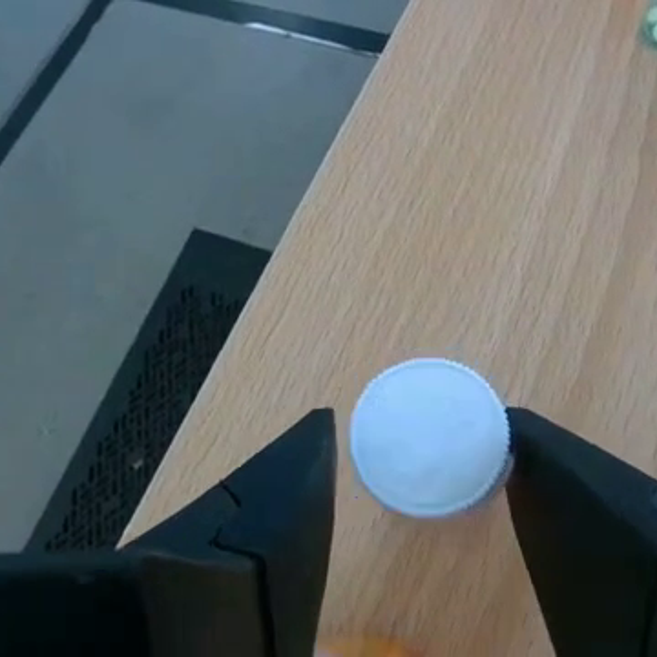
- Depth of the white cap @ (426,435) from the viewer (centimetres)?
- ~9.3cm
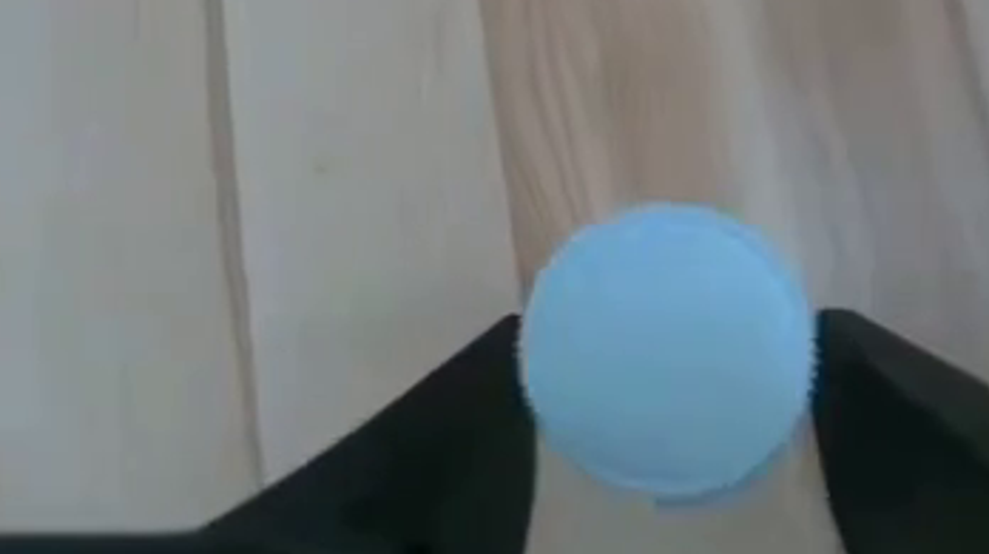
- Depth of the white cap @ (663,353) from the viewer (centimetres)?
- ~8.0cm
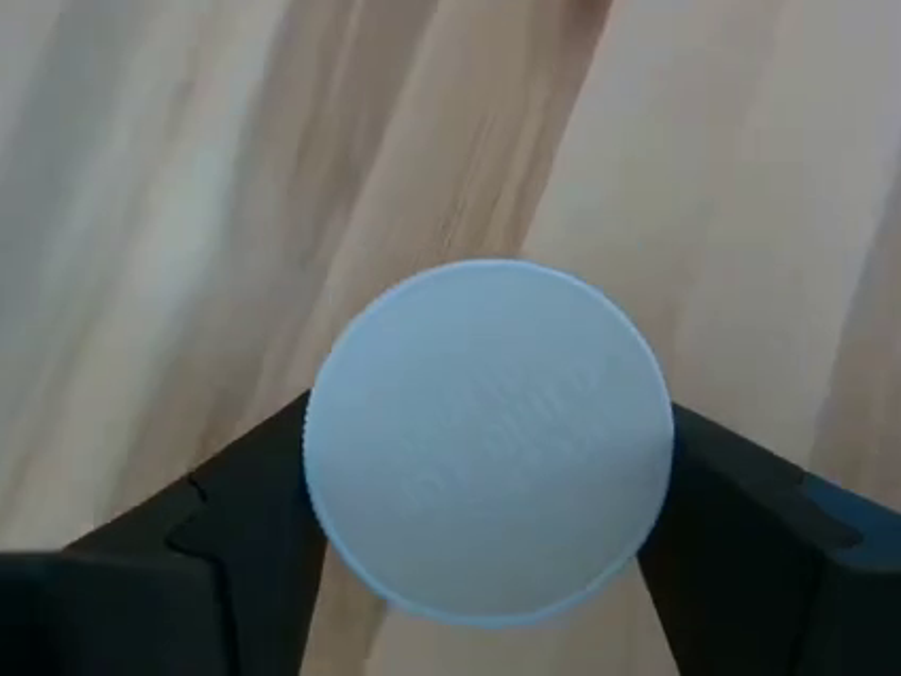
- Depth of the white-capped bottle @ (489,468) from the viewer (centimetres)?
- ~8.2cm
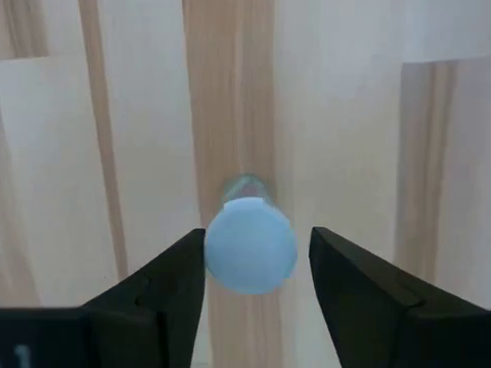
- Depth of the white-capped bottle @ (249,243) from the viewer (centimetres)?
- ~8.7cm
